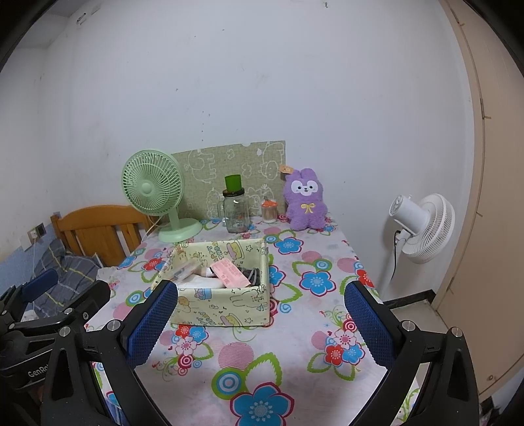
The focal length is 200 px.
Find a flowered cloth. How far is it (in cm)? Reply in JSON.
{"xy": [306, 369], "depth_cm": 23.8}
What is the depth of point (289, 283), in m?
0.42
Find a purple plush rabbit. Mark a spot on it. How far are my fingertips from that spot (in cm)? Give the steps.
Where the fingertips would meet: pixel (262, 280), depth ~ 12.9 cm
Purple plush rabbit: pixel (303, 188), depth ~ 64.9 cm
Ahead = object depth - fingertip depth = 64.9 - 12.9 = 52.0 cm
Right of the fingertips ~ 13.9 cm
Down from the fingertips ~ -15.6 cm
Distance = sqrt(ahead**2 + right**2 + down**2) = sqrt(52.0**2 + 13.9**2 + (-15.6)**2) = 56.0 cm
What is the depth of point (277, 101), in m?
0.61
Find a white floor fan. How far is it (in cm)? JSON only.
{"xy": [426, 222], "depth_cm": 55.6}
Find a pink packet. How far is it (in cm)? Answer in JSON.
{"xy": [226, 271], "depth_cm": 36.9}
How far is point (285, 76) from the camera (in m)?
0.57
